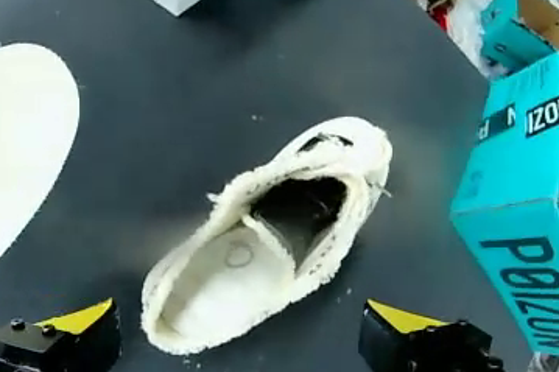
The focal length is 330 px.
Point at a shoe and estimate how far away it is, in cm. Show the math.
Location: (267, 237)
Edges: (230, 181), (306, 296)
Size in the image = sqrt((306 - 230)^2 + (296 - 181)^2) = 138 px
Physical size ≈ 8.5 cm
Distance from the camera = focal length * physical size / size in the image = 330 * 8.5 / 138 = 20.3 cm
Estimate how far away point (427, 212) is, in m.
0.341
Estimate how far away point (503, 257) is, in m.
0.302
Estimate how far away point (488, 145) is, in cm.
34.3
